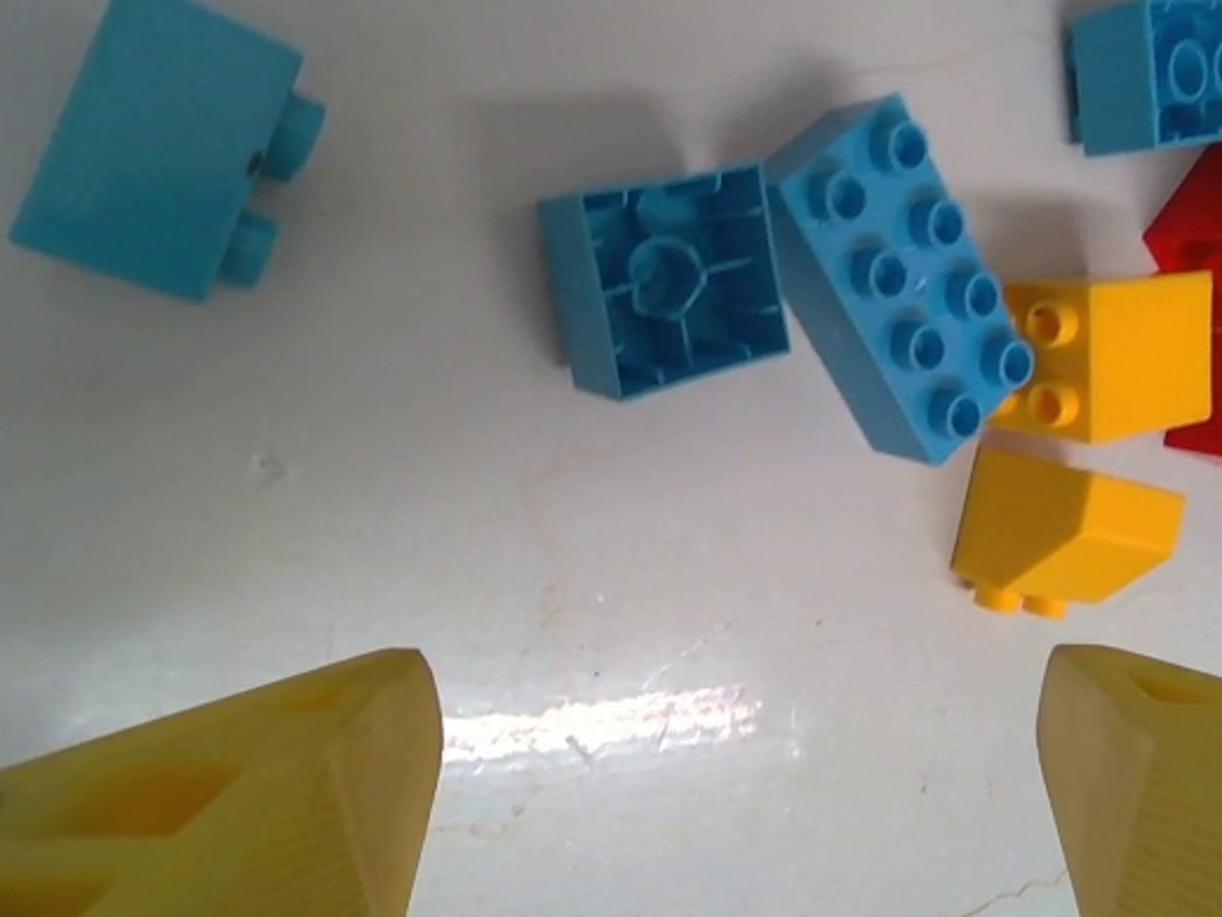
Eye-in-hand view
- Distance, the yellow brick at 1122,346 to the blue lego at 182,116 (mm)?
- 161 mm
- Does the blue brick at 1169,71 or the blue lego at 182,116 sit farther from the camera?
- the blue brick
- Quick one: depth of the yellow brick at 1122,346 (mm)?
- 181 mm
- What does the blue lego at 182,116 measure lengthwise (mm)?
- 31 mm
